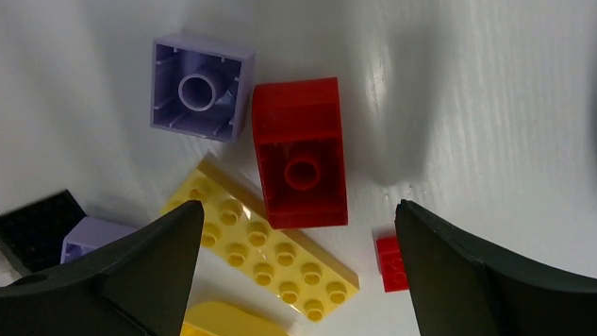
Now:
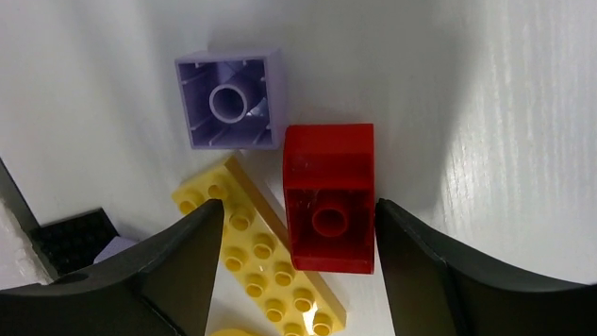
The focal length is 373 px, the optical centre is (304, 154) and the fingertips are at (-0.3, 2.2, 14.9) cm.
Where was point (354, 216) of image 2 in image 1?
[325, 166]
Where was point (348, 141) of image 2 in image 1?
[313, 94]
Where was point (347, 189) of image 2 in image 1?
[316, 139]
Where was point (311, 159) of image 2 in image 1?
[279, 114]
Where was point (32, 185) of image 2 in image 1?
out of view
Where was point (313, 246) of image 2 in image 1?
[288, 202]
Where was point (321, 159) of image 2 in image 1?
[288, 113]
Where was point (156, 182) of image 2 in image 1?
[121, 161]
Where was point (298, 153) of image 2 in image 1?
[266, 109]
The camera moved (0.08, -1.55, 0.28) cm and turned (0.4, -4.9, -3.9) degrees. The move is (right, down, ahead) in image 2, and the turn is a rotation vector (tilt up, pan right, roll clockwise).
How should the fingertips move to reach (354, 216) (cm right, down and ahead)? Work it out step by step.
In image 1: (325, 166)
Lens distortion: small
With the camera's turn undone = (325, 166) rotated by (-0.4, 4.9, 3.9) degrees = (356, 171)
Parallax in y = 171 - 216 = -45 px
Pixels from centre = 171 - 154 = 17 px
Depth = (focal length · move down - pixels from centre · move ahead) / parallax = (373 · (-1.55) - 17 · 0.28) / (-45) = (-578.15 - 4.76) / (-45) = -582.91 / (-45) = 13.0 cm
Right of the camera = (x - centre x) · depth / focal length = (354 - 304) · 13.0 / 373 = 1.7 cm
Down from the camera = (y - centre y) · depth / focal length = (216 - 154) · 13.0 / 373 = 2.2 cm
From the fingertips = (right, down, depth) - fingertips = (1.7, 2.2, 13.0) - (-0.3, 2.2, 14.9) = (2.0, 0.0, -1.9) cm
Between the fingers? maybe
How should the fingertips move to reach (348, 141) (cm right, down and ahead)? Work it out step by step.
In image 1: (313, 94)
Lens distortion: small
With the camera's turn undone = (313, 94) rotated by (-0.4, 4.9, 3.9) degrees = (349, 98)
Parallax in y = 98 - 141 = -43 px
Pixels from centre = 98 - 154 = -56 px
Depth = (focal length · move down - pixels from centre · move ahead) / parallax = (373 · (-1.55) - (-56) · 0.28) / (-43) = (-578.15 - (-15.68)) / (-43) = -562.47 / (-43) = 13.1 cm
Right of the camera = (x - centre x) · depth / focal length = (348 - 304) · 13.1 / 373 = 1.5 cm
Down from the camera = (y - centre y) · depth / focal length = (141 - 154) · 13.1 / 373 = -0.5 cm
From the fingertips = (right, down, depth) - fingertips = (1.5, -0.5, 13.1) - (-0.3, 2.2, 14.9) = (1.8, -2.7, -1.8) cm
Between the fingers? no
